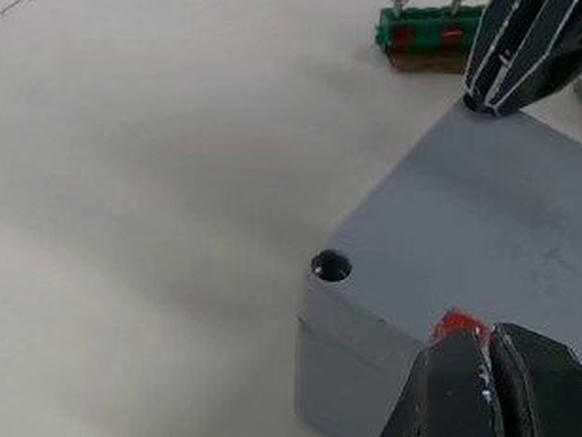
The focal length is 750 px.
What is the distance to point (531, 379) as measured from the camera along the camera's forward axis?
0.232 ft

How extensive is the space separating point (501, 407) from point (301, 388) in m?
0.115

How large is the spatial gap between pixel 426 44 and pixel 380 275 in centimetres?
15.6

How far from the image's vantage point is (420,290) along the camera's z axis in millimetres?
153

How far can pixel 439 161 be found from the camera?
175 mm

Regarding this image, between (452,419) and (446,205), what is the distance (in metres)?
0.106

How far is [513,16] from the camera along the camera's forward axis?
166 millimetres

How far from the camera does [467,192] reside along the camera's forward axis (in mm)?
170

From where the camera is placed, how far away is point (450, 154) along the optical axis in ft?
0.579

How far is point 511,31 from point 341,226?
5.9 cm

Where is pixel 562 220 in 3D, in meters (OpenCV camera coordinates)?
(0.063, 0.000, 0.167)

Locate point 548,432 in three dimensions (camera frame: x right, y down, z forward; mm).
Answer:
(23, 19, 63)

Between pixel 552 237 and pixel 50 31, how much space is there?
0.696 ft

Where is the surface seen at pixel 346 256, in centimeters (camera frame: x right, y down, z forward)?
(1.2, 0.8, 15.9)

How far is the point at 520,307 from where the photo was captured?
0.496 feet

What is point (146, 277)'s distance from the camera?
0.730 ft

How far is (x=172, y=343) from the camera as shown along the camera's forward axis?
20.7 cm
